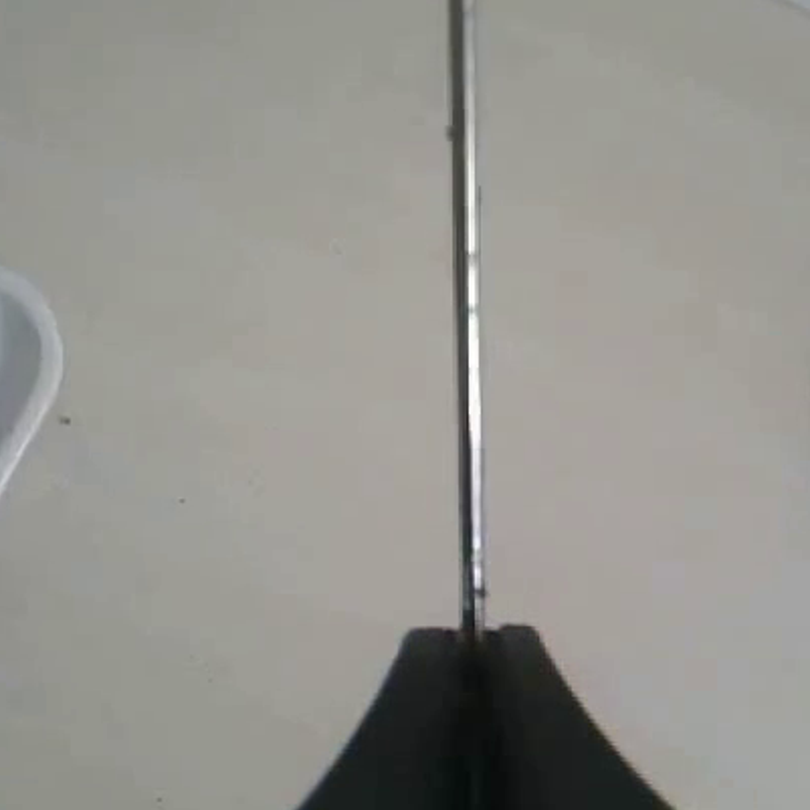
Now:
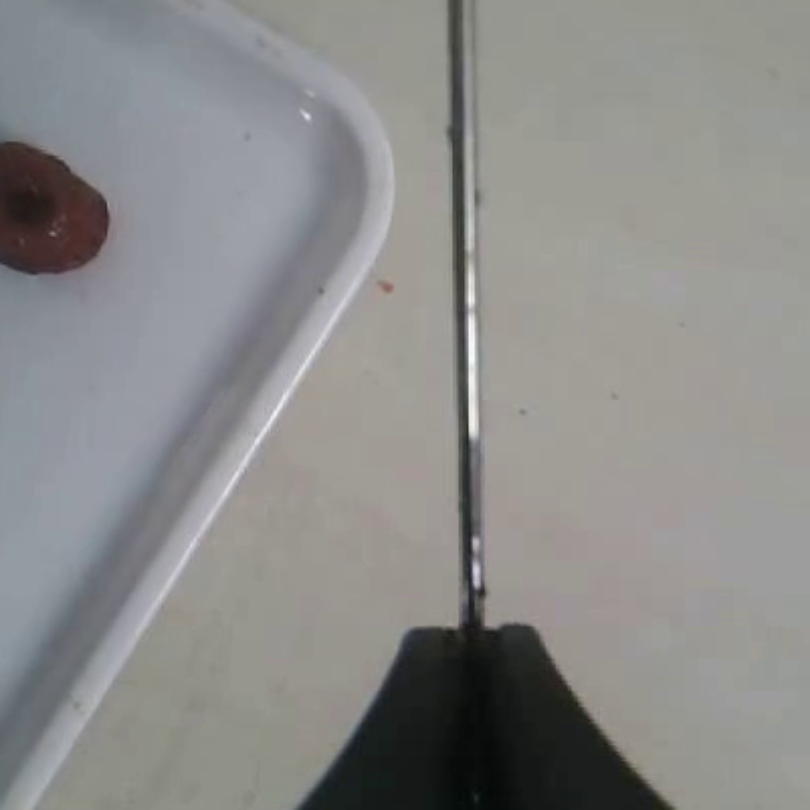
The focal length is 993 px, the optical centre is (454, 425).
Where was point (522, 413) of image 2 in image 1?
[178, 502]
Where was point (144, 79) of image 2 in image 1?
out of view
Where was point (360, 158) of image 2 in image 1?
[35, 330]
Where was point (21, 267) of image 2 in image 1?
out of view
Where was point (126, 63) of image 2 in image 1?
out of view
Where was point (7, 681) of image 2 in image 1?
out of view
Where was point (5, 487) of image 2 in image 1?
out of view
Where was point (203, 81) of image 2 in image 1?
out of view
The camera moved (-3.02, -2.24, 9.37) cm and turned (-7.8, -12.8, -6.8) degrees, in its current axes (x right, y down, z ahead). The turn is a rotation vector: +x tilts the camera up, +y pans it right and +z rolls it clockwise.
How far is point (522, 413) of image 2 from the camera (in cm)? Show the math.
Match in image 1: (178, 502)
Lens distortion: small
Corrected for the turn = (178, 502) rotated by (7.8, 12.8, 6.8) degrees = (407, 347)
Shift in x = 407 - 522 = -115 px
Pixels from centre = 407 - 454 = -47 px
Depth = (focal length * move right - pixels from centre * move ahead) / shift = (993 * (-3.02) - (-47) * 9.37) / (-115) = (-2998.86 - (-440.39)) / (-115) = -2558.47 / (-115) = 22.2 cm
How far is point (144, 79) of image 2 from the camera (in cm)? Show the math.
Match in image 1: out of view, so can't triangulate
Estimated depth ≈ 23.2 cm
